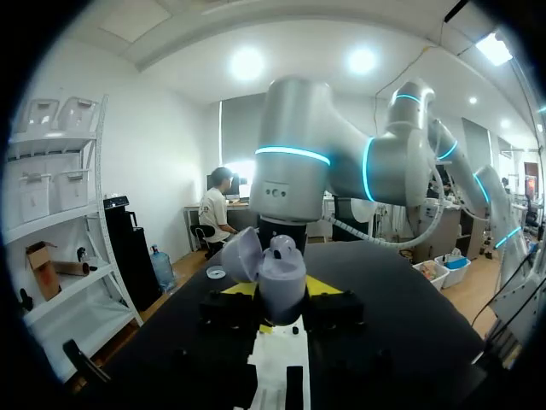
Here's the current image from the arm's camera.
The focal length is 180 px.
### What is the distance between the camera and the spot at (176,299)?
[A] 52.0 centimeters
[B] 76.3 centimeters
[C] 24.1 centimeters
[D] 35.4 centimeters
[D]

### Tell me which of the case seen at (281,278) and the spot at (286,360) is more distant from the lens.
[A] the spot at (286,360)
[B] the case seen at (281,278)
[A]

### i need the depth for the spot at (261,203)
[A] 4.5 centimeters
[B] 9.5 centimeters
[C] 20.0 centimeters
[C]

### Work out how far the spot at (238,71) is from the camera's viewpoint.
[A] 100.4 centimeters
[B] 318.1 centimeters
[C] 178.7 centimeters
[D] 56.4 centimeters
[C]

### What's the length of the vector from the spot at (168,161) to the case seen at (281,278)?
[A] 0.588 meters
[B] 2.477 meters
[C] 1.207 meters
[B]

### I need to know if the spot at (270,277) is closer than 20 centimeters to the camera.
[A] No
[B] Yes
[B]

